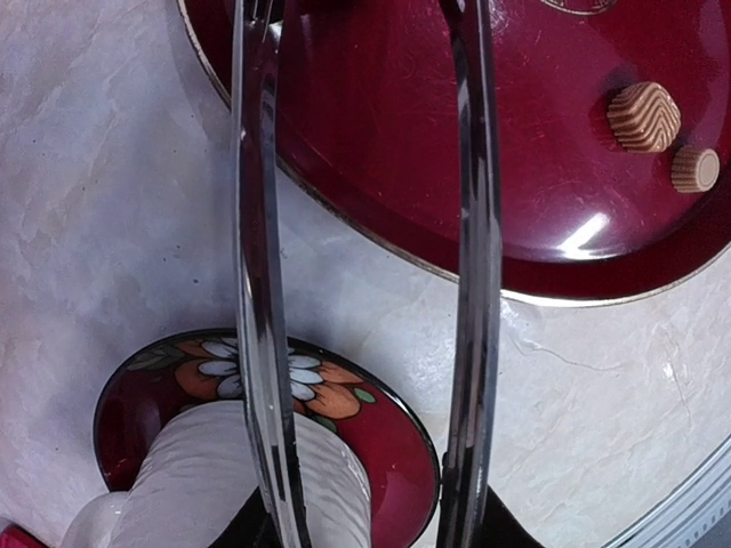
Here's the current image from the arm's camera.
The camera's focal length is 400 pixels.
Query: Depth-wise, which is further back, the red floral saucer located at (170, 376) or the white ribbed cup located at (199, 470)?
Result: The red floral saucer
